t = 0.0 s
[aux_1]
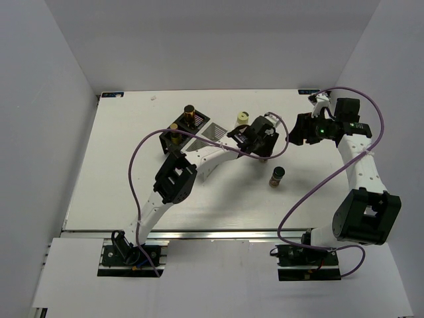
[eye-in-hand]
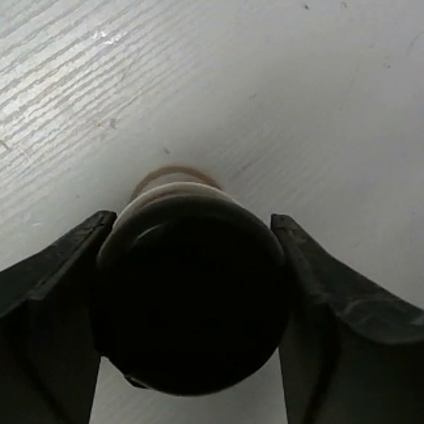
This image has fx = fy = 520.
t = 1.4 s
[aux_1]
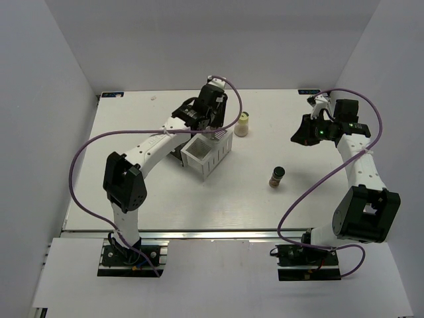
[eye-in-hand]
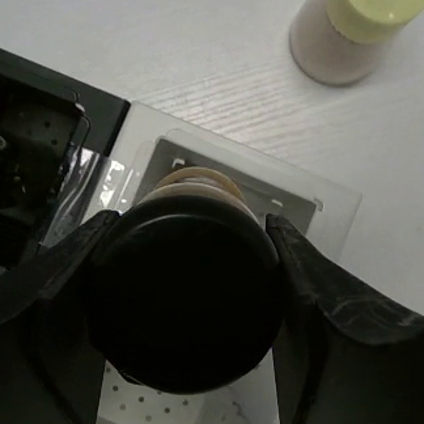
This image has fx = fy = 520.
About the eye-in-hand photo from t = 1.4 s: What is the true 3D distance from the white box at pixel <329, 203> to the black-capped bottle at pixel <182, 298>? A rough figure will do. Close to 13cm.
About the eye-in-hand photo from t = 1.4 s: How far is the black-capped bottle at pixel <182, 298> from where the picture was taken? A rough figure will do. Roughly 10cm.
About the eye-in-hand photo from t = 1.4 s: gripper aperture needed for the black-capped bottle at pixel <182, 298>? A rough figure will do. roughly 4cm
